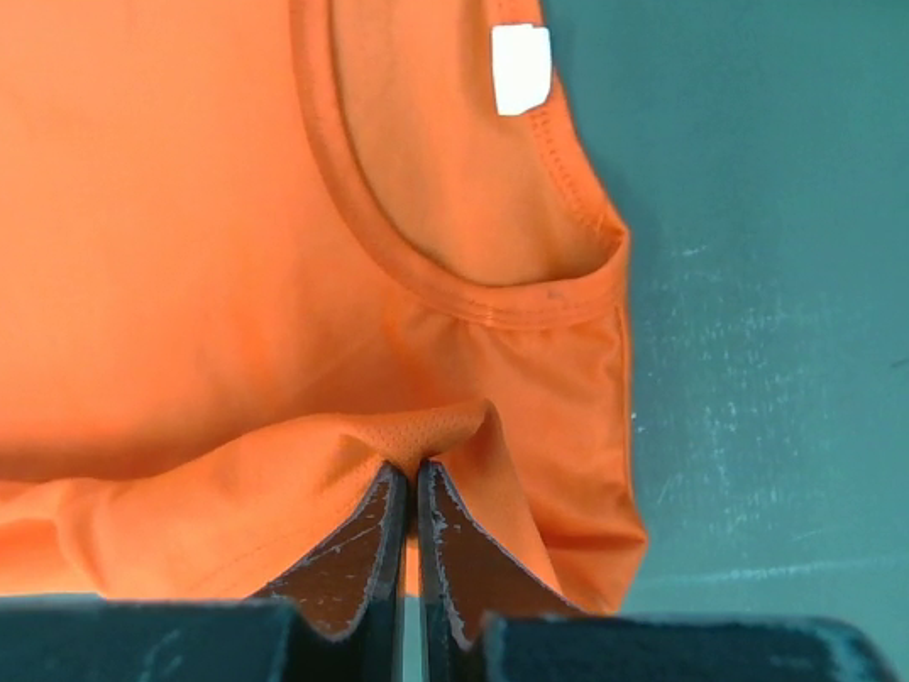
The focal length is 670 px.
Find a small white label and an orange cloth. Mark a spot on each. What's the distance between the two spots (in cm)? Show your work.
Small white label: pixel (520, 46), depth ≈ 20.6 cm
Orange cloth: pixel (234, 253), depth ≈ 23.8 cm
Difference in the image plane ≈ 11.5 cm
Depth difference = 23.8 − 20.6 = 3.2 cm
Straight-line distance = √(difference in the image plane² + depth difference²) = √(11.5² + 3.2²) = 11.9 cm
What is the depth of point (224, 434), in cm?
24.8
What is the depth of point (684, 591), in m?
0.23
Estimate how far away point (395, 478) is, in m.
0.13
